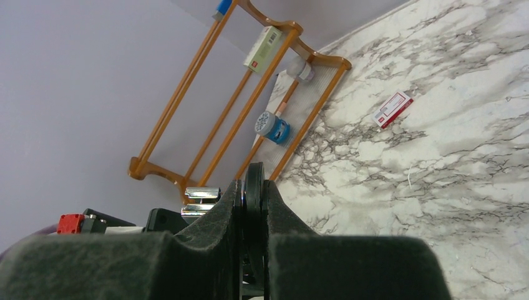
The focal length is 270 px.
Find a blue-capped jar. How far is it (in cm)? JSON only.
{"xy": [272, 127], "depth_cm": 68.0}
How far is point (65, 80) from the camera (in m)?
0.652
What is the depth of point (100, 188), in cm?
67.6
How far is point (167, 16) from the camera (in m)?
0.800
